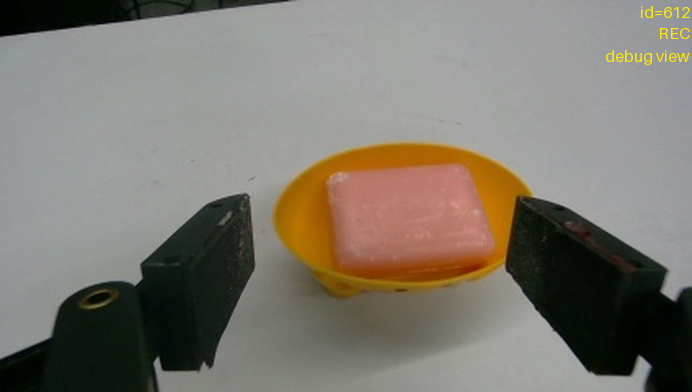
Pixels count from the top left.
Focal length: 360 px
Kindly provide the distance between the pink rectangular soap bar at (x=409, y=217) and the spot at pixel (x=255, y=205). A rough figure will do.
About 11 centimetres.
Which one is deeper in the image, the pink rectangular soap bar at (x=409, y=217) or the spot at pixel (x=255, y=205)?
That would be the spot at pixel (x=255, y=205).
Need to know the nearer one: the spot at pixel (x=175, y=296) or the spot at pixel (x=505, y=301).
The spot at pixel (x=175, y=296), I think.
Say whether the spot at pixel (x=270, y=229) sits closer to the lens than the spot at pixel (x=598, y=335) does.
no
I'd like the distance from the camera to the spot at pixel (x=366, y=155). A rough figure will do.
It's 19 centimetres away.
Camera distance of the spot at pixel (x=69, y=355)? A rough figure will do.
Depth: 5 centimetres.
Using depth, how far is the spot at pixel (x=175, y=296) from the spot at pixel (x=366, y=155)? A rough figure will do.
roughly 13 centimetres
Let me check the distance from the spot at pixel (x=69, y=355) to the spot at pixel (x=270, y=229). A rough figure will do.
17 centimetres
